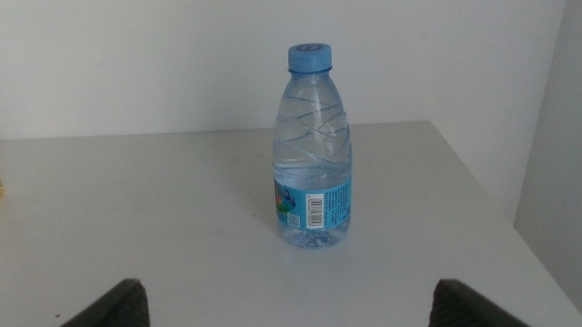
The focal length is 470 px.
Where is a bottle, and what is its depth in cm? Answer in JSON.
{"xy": [312, 155], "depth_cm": 35.7}
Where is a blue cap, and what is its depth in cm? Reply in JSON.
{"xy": [310, 56], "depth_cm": 32.3}
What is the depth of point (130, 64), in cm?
60.3
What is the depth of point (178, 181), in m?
0.531
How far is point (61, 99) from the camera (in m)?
0.630
